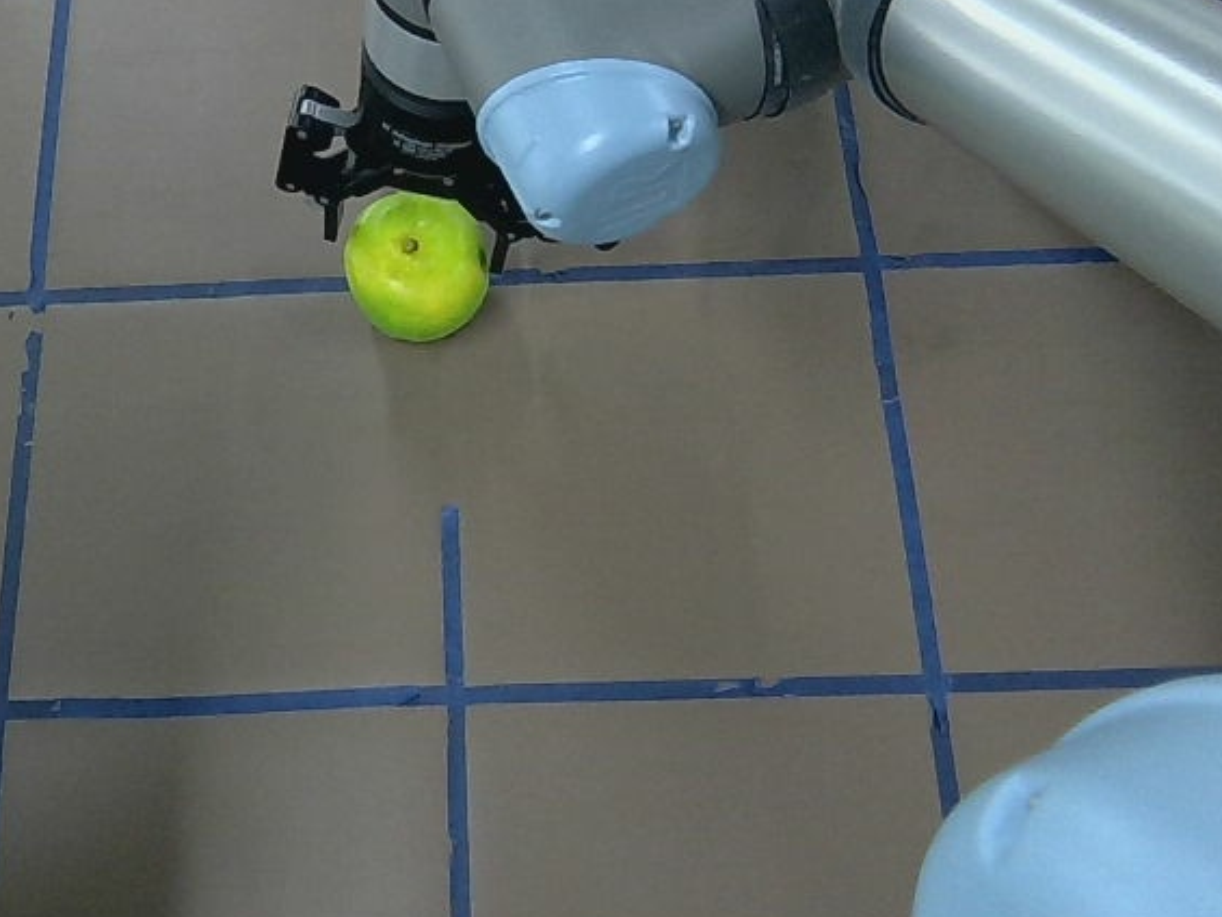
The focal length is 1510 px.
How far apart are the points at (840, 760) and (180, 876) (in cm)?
33.7
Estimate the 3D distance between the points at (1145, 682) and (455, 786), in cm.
35.6
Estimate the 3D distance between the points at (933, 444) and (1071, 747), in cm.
61.7
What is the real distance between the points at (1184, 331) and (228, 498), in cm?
54.2
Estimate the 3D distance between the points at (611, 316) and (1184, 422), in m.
0.317
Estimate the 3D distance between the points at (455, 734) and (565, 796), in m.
0.063
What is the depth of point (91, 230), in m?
0.909
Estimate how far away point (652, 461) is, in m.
0.832
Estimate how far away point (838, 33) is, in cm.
53.3
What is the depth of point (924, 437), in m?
0.831
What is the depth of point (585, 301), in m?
0.871
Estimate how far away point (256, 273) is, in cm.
89.6
